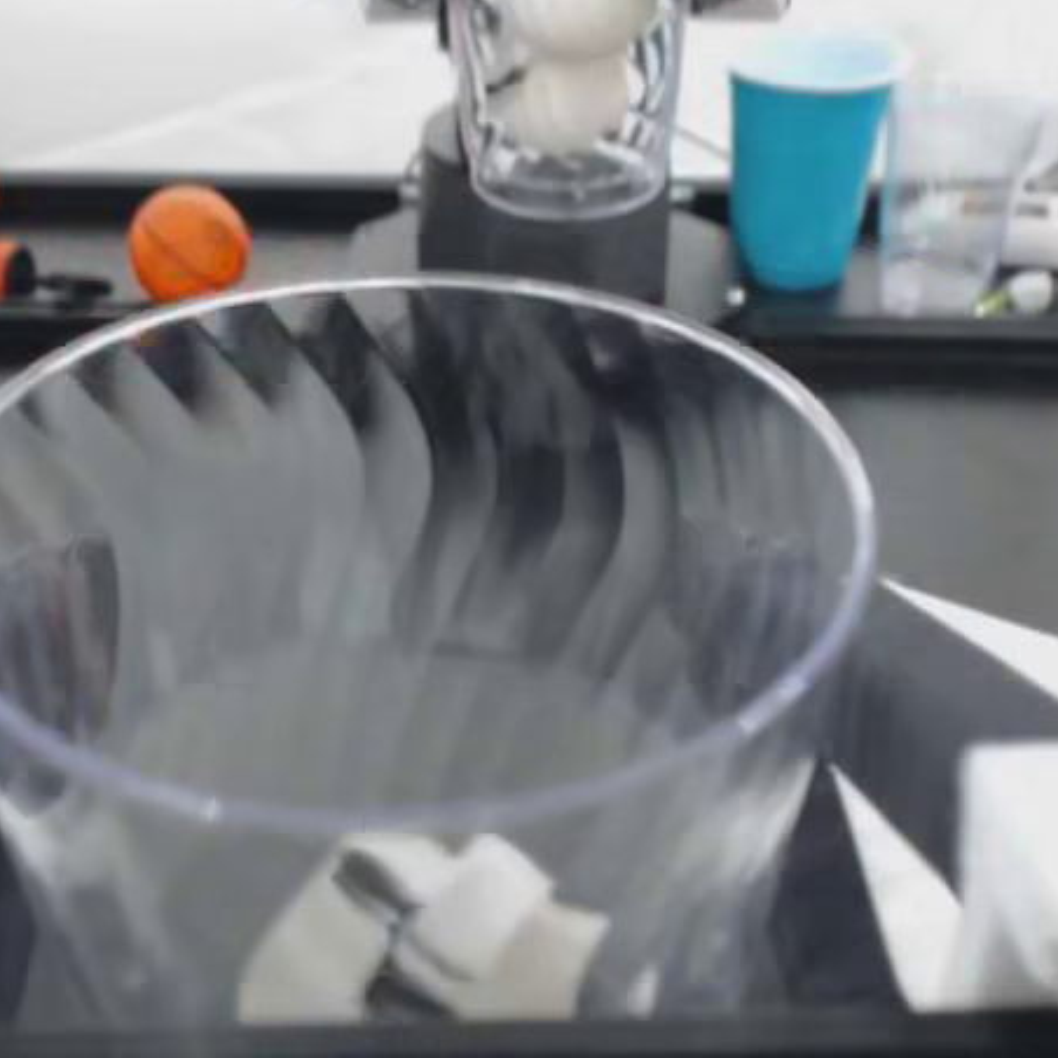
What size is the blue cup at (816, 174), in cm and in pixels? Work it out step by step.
True size ≈ 12.9 cm
Edge pixels: (816, 38), (816, 289)
Apparent size = 289 - 38 = 251 px
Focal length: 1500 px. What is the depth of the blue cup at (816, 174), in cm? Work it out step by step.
Depth = focal length × true size / apparent size = 1500 × 12.9 / 251 = 77.1 cm
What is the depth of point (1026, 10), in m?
0.868
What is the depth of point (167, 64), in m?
0.968
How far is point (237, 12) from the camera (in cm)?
96.3
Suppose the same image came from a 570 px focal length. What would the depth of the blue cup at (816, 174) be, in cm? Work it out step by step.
Depth = focal length × true size / apparent size = 570 × 12.9 / 251 = 29.3 cm
